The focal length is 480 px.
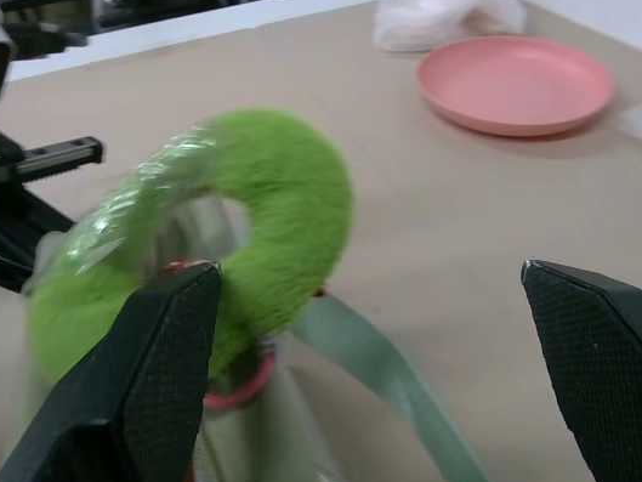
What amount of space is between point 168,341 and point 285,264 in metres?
0.042

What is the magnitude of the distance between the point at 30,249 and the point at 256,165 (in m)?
0.109

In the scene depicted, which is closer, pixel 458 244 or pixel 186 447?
pixel 186 447

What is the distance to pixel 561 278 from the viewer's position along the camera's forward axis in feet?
0.288

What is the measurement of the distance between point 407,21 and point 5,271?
22.04 inches

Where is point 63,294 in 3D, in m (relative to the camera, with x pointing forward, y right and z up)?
(0.106, -0.057, -0.012)

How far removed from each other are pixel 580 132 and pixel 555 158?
54mm

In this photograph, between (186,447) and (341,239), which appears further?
(341,239)

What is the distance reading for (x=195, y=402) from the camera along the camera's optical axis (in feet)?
0.279

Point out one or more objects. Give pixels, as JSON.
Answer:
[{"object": "keychain", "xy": [229, 221]}]

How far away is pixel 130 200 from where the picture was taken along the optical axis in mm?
110

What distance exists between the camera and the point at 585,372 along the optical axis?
0.079 meters

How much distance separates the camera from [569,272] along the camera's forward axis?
0.090m

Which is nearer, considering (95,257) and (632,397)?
(632,397)

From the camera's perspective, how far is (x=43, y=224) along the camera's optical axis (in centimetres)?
18.4

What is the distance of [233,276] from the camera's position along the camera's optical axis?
0.355ft

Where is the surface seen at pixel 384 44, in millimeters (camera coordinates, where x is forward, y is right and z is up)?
(593, 80, 248)

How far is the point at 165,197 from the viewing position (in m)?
0.113
